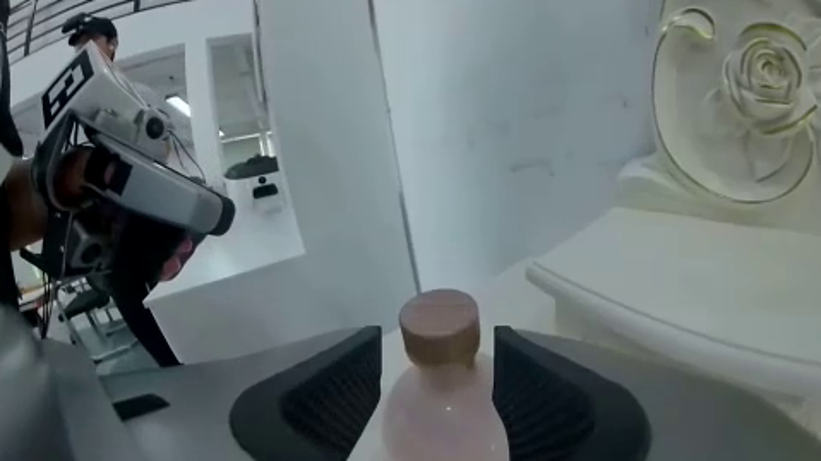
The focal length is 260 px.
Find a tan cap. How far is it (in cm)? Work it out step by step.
Position in the image: (441, 329)
Edges: (401, 327), (479, 327)
Size in the image = 479 - 401 = 78 px
Real size: about 2.8 cm
Depth = focal length * real size / size in the image = 260 * 2.8 / 78 = 9.3 cm
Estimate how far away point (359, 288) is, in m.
0.59
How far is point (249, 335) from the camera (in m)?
0.46
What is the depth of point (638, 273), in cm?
11.0
